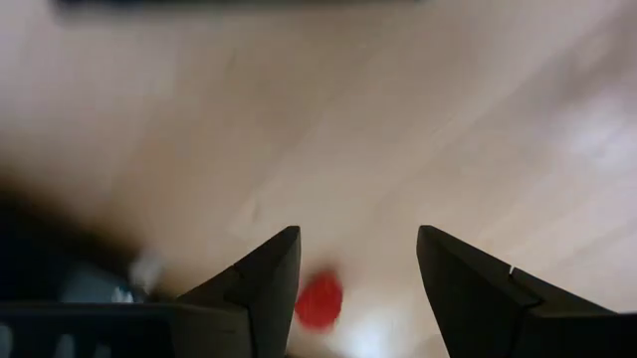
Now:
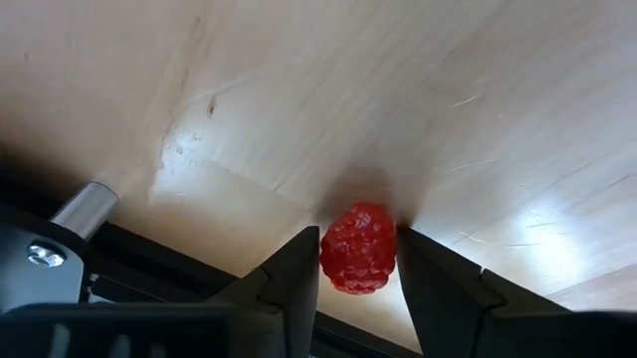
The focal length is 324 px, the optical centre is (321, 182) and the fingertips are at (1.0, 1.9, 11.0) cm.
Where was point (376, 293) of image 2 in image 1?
[332, 330]
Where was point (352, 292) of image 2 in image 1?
[314, 328]
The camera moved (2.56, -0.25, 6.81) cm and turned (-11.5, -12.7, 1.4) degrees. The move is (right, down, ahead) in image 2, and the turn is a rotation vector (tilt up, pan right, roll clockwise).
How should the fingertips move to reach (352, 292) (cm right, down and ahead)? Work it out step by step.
Same point in image 1: (314, 328)
Lens distortion: small
Without the rotation = (314, 328) rotated by (11.5, 12.7, -1.4) degrees = (388, 257)
Disparity in x = 388 − 352 = 36 px
Pixels from centre = 388 − 321 = 67 px
Depth = (focal length × move right − pixels from centre × move ahead) / disparity = (324 × 2.56 − 67 × 6.81) / 36 = (829.44 − 456.27) / 36 = 373.17 / 36 = 10.4 cm
Right of the camera = (x − centre x) × depth / focal length = (352 − 321) × 10.4 / 324 = 1.0 cm
Down from the camera = (y − centre y) × depth / focal length = (292 − 182) × 10.4 / 324 = 3.5 cm
From the fingertips = (right, down, depth) − fingertips = (1.0, 3.5, 10.4) − (1.0, 1.9, 11.0) = (0.0, 1.6, -0.6) cm
Between the fingers? maybe
